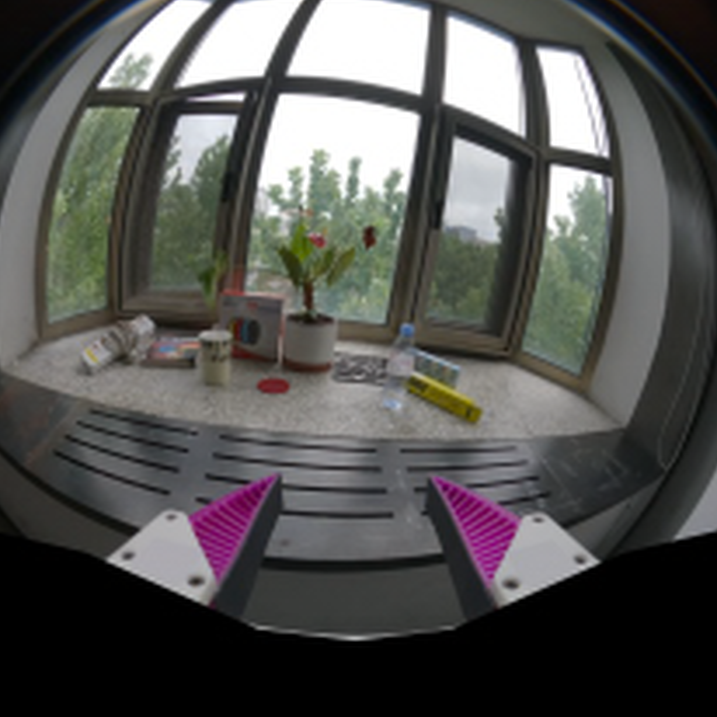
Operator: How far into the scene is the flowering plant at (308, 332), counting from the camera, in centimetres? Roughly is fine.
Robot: about 87 centimetres
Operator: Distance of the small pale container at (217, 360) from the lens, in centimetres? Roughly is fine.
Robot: about 72 centimetres
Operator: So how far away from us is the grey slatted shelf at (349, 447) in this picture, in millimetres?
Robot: about 601 millimetres
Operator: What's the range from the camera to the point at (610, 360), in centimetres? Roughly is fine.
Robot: about 100 centimetres
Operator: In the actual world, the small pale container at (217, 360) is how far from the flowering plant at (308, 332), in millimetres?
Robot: about 274 millimetres
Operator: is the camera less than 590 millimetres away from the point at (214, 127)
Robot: no
